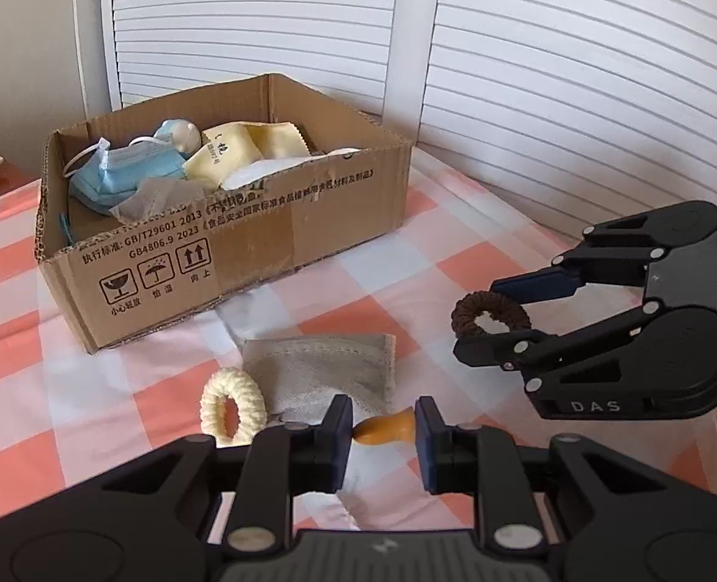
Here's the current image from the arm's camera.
How far back from the lens is the yellow cloth at <226, 155>? Use inches. Roughly is fine. Spell it out.
Answer: fifteen inches
What's the distance to point <167, 261> from the camera position? Use inches. Roughly is fine. Spell it out.
Answer: ten inches
Work out how far the grey fabric pouch at <323, 368> is from the camera's viewpoint. Use inches. Roughly is fine. Spell it out.
Answer: nine inches
How far is the cardboard box at <244, 249> from where the picture was taken? Use inches. Roughly is fine. Spell it out.
Answer: eleven inches
